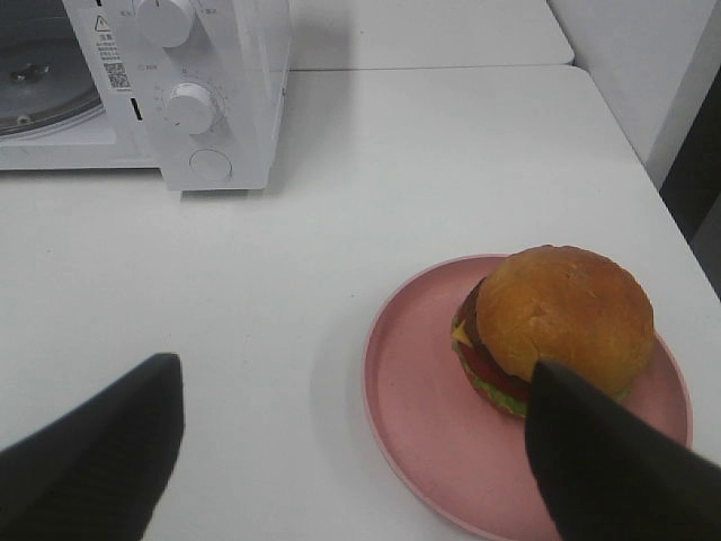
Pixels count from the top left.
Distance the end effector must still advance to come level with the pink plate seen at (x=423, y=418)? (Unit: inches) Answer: 7.7
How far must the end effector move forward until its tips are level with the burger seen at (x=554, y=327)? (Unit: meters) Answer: 0.177
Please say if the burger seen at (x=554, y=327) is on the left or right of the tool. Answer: right
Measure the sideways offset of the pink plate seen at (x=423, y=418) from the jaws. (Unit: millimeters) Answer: 44 right
